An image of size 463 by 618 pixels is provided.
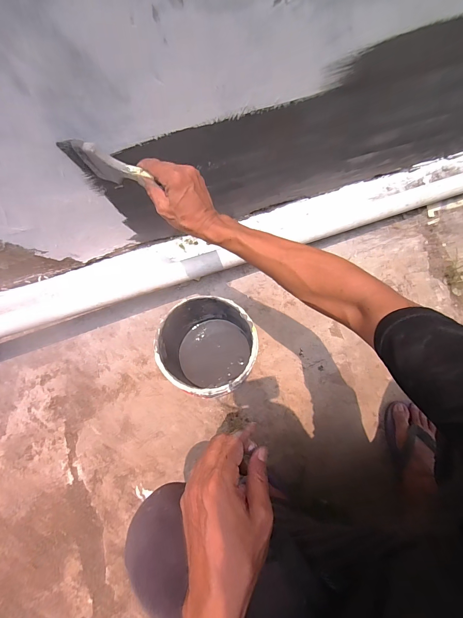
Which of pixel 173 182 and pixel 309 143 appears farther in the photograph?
pixel 309 143

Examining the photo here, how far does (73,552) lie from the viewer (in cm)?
59.3

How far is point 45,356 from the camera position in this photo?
28.46 inches

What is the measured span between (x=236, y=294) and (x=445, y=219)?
560 millimetres

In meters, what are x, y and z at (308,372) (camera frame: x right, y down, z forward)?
(0.176, 0.146, 0.673)

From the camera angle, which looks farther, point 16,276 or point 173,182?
point 16,276

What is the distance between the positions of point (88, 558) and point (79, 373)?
37.0 centimetres

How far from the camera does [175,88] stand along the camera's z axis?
1.392 feet

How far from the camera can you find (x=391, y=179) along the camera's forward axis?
30.22 inches

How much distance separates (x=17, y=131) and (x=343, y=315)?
51.5cm

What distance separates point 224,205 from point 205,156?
15.0 centimetres

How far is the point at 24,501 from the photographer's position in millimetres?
625

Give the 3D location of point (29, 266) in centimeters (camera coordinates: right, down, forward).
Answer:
(-48.0, -10.0, 70.2)

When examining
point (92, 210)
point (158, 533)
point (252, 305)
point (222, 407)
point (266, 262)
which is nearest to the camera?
point (158, 533)

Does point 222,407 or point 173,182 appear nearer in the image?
point 173,182

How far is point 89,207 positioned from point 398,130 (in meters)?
0.66

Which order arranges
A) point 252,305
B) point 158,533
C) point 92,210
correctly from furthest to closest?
1. point 252,305
2. point 92,210
3. point 158,533

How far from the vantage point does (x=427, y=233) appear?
29.18 inches

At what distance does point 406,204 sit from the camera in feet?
2.21

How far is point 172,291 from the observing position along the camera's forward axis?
74.8cm

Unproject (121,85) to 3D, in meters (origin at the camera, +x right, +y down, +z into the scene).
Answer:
(-0.149, -0.303, 0.401)

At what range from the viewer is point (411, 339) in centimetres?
26.6

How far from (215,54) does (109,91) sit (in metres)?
0.15
